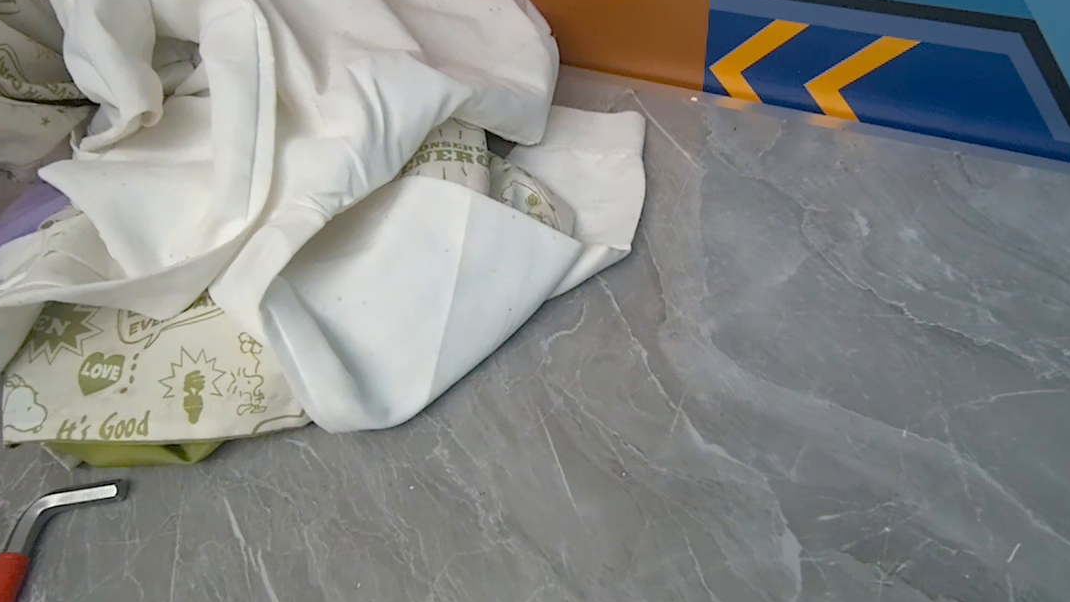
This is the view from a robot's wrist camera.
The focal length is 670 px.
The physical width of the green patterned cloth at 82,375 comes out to 0.067 metres.
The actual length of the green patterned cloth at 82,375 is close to 0.151 metres.
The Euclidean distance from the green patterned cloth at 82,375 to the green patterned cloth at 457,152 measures 0.242 metres.
